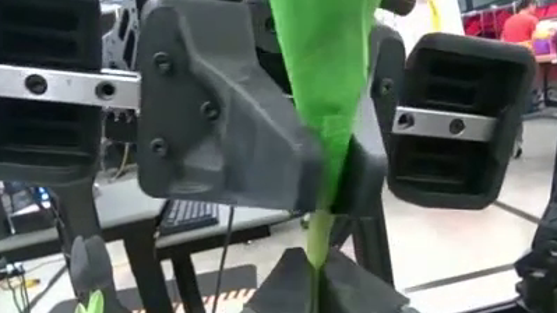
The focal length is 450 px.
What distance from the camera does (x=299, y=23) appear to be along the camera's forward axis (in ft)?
0.272

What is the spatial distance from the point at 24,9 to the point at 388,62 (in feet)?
0.341

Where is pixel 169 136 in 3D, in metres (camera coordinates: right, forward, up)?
(-0.030, 0.127, 0.005)

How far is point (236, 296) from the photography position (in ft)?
8.098

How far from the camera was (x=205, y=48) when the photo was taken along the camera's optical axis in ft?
0.395

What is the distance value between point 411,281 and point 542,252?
6.381 ft

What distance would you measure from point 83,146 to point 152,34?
4.5 centimetres

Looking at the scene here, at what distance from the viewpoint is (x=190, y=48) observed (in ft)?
0.392

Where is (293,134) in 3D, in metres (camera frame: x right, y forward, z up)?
(0.003, 0.089, 0.004)

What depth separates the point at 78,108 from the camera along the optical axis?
13.8 centimetres

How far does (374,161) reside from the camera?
0.088 meters

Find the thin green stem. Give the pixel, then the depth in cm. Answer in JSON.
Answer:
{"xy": [318, 243], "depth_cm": 9.5}

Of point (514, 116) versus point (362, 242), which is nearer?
point (514, 116)

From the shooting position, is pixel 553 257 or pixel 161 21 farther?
pixel 553 257

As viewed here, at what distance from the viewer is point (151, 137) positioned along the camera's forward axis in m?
0.128

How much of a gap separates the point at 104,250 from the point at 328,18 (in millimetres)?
496

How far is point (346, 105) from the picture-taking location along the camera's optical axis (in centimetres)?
8.8
